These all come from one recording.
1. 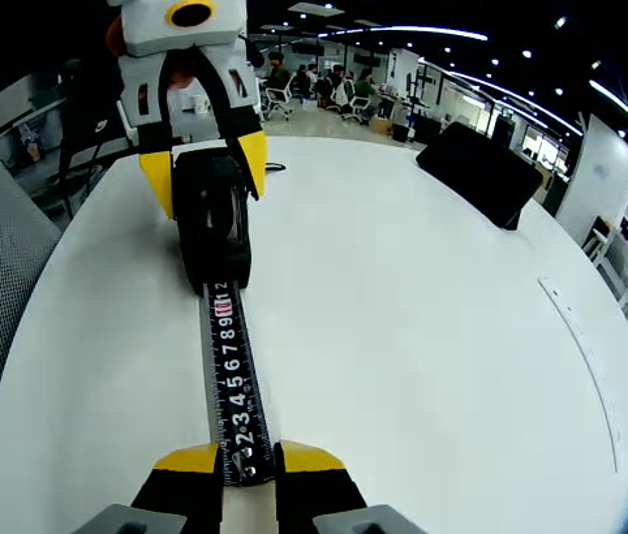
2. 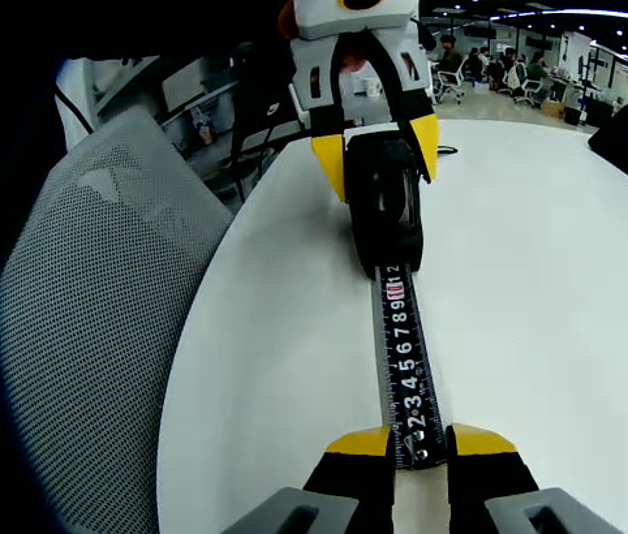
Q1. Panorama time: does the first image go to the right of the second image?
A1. Yes.

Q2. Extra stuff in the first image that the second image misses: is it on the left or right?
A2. Right.

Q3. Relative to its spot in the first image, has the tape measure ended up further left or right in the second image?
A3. Right.

